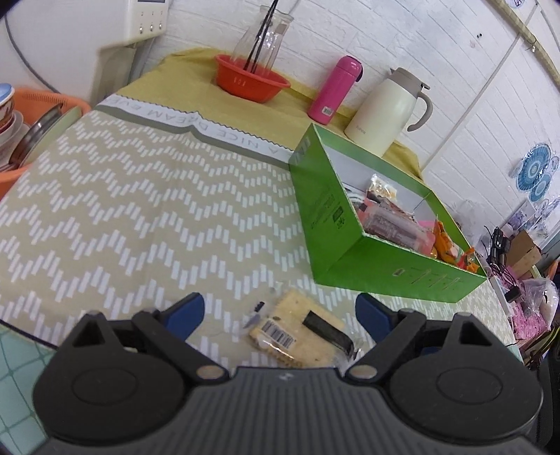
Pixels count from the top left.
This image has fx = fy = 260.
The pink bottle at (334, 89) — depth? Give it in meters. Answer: 0.585m
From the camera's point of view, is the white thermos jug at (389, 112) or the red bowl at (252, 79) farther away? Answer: the white thermos jug
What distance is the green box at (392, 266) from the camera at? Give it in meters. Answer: 0.227m
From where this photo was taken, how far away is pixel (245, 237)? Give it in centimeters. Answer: 23.1cm
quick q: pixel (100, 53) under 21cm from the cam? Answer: no
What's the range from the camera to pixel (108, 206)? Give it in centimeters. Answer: 17.4cm
